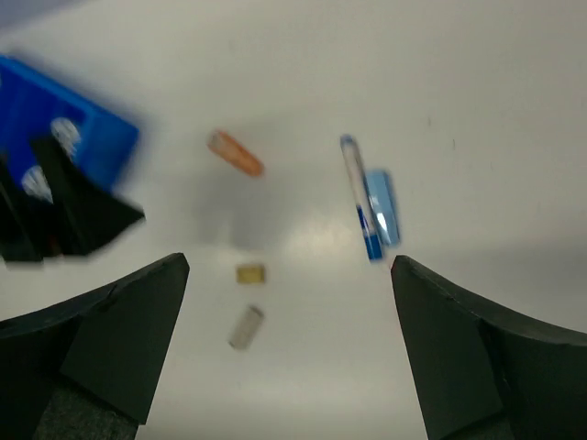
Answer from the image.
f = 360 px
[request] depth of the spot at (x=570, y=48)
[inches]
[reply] about 13.8 inches
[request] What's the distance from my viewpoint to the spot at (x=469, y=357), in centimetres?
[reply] about 8.1 centimetres
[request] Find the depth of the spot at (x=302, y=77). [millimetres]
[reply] about 442 millimetres
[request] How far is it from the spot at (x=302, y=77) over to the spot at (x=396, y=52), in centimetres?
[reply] about 11.4 centimetres
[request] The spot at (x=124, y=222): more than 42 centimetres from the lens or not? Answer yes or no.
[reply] no
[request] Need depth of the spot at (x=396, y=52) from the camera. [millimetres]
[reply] about 406 millimetres
